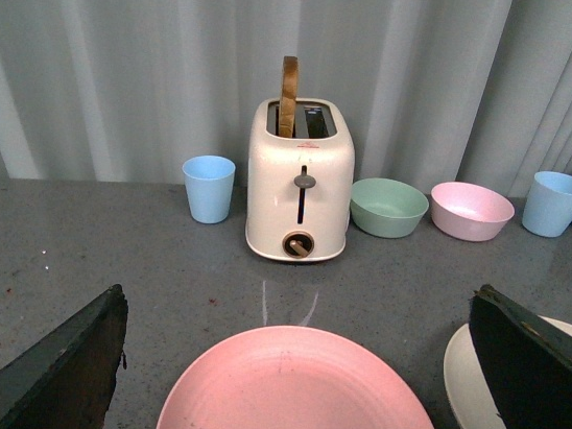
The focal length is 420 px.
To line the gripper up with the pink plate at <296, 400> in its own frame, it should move 3 centimeters right and 28 centimeters down.
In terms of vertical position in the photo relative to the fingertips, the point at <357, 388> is further down.
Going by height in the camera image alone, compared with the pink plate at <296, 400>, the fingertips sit higher.
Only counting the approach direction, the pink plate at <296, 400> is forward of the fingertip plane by 17 centimeters.
